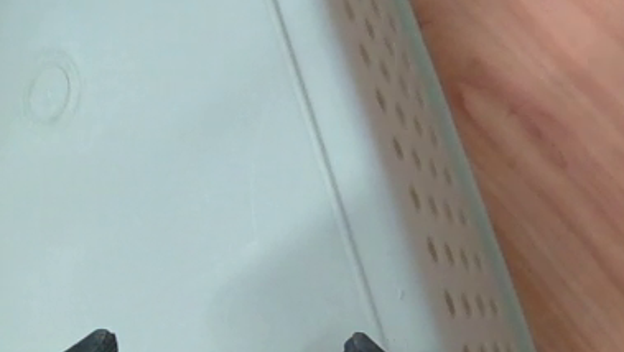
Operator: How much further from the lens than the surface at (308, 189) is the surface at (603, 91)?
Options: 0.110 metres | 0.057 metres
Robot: 0.057 metres
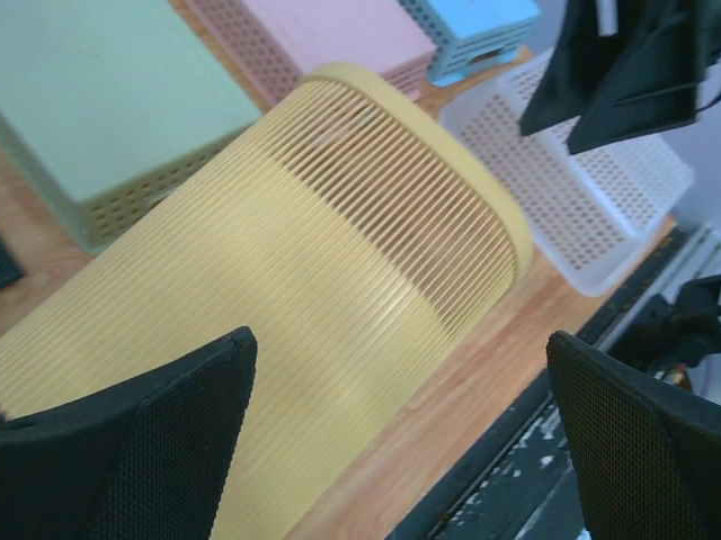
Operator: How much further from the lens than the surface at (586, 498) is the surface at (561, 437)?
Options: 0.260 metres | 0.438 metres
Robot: 0.438 metres
